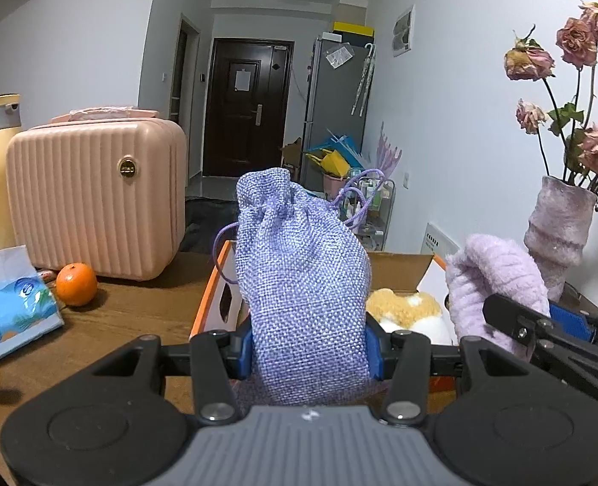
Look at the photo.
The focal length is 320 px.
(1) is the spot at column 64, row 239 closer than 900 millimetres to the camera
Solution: yes
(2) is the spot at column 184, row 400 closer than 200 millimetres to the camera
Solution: no
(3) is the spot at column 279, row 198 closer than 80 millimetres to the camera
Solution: no
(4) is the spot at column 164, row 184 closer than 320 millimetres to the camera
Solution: no
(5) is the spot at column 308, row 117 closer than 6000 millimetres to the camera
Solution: yes
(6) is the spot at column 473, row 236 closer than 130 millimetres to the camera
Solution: no
